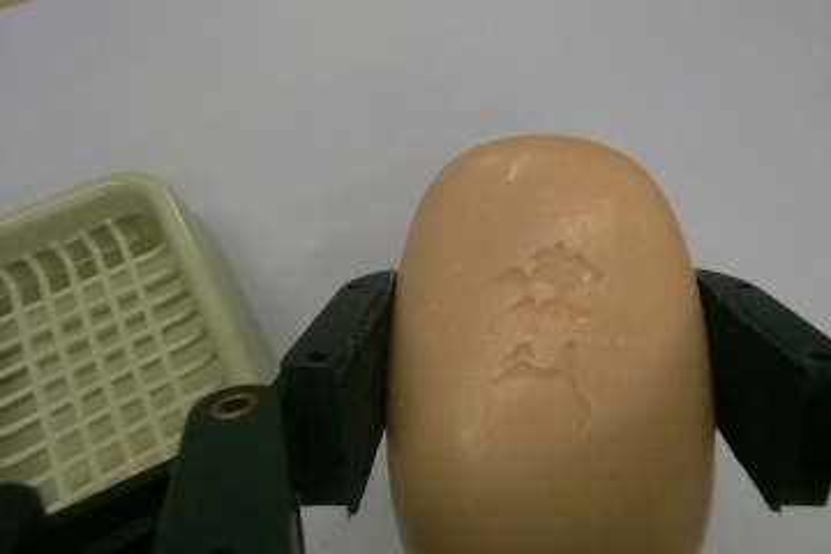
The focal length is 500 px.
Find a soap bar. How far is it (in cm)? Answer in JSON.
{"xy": [552, 407], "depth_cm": 7.0}
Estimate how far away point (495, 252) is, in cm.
7.9
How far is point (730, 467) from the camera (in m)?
0.161
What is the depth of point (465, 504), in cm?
6.8
